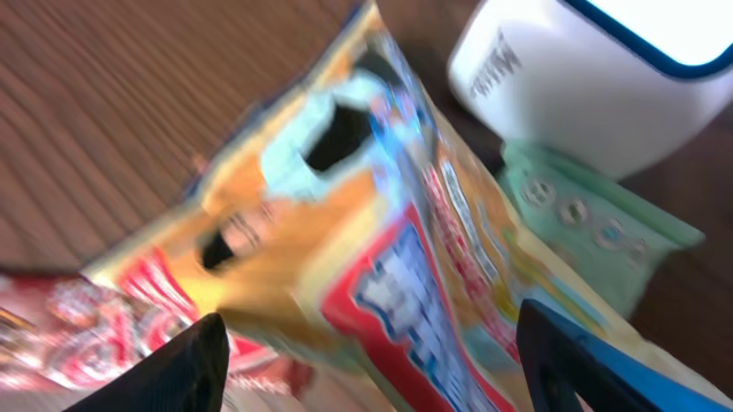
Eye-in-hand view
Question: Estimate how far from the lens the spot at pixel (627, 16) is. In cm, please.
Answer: around 12.9 cm

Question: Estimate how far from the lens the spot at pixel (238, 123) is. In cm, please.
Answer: around 18.8 cm

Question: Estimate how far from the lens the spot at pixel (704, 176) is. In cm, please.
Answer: around 18.6 cm

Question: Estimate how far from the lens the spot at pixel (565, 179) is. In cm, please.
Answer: around 16.3 cm

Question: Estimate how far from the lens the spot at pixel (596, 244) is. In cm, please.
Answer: around 16.0 cm

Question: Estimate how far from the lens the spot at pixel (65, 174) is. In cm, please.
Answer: around 18.2 cm

